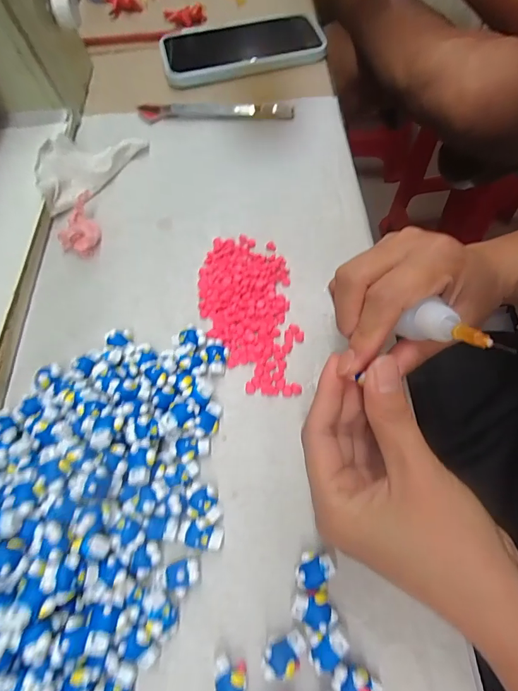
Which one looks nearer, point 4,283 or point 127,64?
point 4,283

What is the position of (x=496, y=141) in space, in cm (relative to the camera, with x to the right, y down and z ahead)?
(25.9, -21.9, 40.2)

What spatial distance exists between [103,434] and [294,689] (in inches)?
5.98

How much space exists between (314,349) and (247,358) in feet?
0.15

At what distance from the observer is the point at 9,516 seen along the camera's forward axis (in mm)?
201

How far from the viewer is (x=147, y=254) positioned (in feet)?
1.04

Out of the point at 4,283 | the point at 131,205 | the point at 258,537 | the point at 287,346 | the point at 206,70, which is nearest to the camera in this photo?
the point at 258,537

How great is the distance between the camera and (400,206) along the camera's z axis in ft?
3.87

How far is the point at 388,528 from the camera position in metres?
0.16

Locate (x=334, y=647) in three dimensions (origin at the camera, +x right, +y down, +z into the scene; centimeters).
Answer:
(3.6, 13.5, 18.0)

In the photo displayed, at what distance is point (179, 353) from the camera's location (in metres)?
0.26

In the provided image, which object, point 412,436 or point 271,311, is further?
point 271,311

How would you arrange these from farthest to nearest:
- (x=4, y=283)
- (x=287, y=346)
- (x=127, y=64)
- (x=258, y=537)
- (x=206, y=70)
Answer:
(x=127, y=64), (x=206, y=70), (x=4, y=283), (x=287, y=346), (x=258, y=537)

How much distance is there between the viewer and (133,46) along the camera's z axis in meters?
0.45

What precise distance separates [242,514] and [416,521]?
0.10m

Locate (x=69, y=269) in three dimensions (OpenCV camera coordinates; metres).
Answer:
(-0.135, -0.057, 0.317)

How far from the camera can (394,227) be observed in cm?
119.2

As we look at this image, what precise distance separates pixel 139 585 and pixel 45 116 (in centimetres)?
37.5

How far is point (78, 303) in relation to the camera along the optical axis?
304 millimetres

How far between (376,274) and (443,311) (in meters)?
0.03

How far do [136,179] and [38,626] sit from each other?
30.9 cm

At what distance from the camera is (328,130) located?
35.6 cm

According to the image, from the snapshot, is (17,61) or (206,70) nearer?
(17,61)
